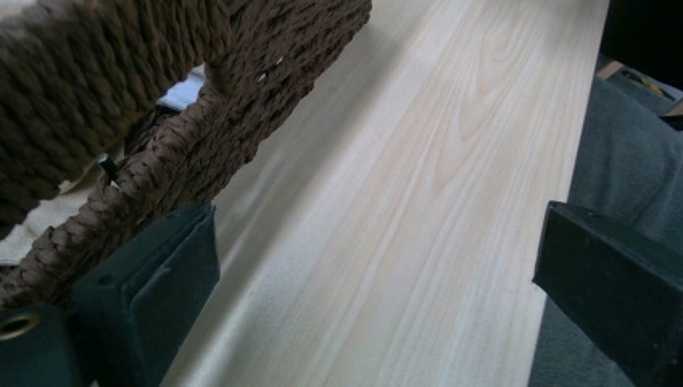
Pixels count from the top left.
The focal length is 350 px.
the depth at the basket seen at column 121, row 121? 7.0 cm
Depth to pixel column 496, row 116, please. 22.3 cm
Check which of pixel column 331, row 318 and pixel column 405, row 20 is farther from the camera. pixel column 405, row 20
Report the depth value at pixel column 300, row 207. 16.7 cm
